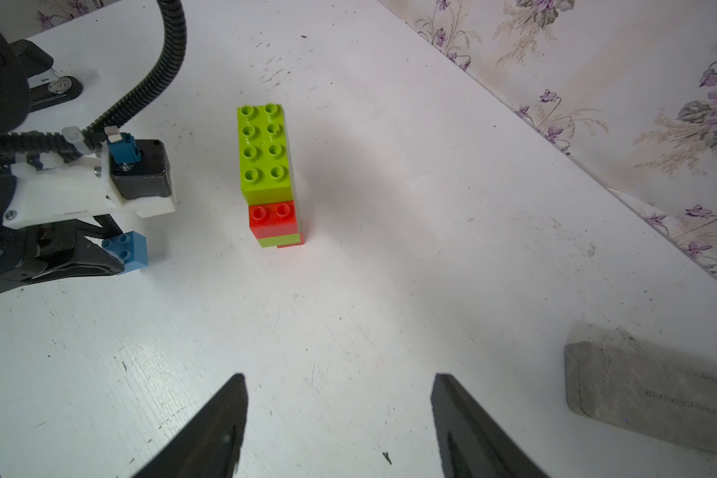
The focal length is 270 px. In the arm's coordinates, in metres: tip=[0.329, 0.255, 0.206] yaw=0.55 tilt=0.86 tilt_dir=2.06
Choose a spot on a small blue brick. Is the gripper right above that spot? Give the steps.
Small blue brick: pixel (130, 248)
Spot straight below the gripper: (326, 369)
Error right in the picture ~ -0.206 m
Error up in the picture ~ 0.106 m
Picture right, in the arm's axes = (cos(yaw), sin(yaw)) = (cos(0.55), sin(0.55)) = (0.853, 0.523)
Picture up, in the arm's axes = (-sin(yaw), cos(yaw)) = (-0.523, 0.853)
Move = error right * picture right + error up * picture up = -0.206 * (0.853, 0.523) + 0.106 * (-0.523, 0.853) = (-0.231, -0.017) m
Goal = tip + move = (0.329, 0.255) + (-0.231, -0.017) = (0.098, 0.238) m
Length of the move = sqrt((-0.231)**2 + (-0.017)**2) = 0.232 m
Lined up (within 0.02 m)? 0.232 >= 0.02, so no
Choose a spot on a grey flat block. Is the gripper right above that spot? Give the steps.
Grey flat block: pixel (634, 388)
Spot straight below the gripper: (326, 369)
Error right in the picture ~ 0.302 m
Error up in the picture ~ -0.014 m
Picture right, in the arm's axes = (cos(yaw), sin(yaw)) = (cos(0.55), sin(0.55)) = (0.853, 0.523)
Picture up, in the arm's axes = (-sin(yaw), cos(yaw)) = (-0.523, 0.853)
Move = error right * picture right + error up * picture up = 0.302 * (0.853, 0.523) + (-0.014) * (-0.523, 0.853) = (0.265, 0.146) m
Goal = tip + move = (0.329, 0.255) + (0.265, 0.146) = (0.594, 0.401) m
Length of the move = sqrt(0.265**2 + 0.146**2) = 0.303 m
Lined up (within 0.02 m)? 0.303 >= 0.02, so no
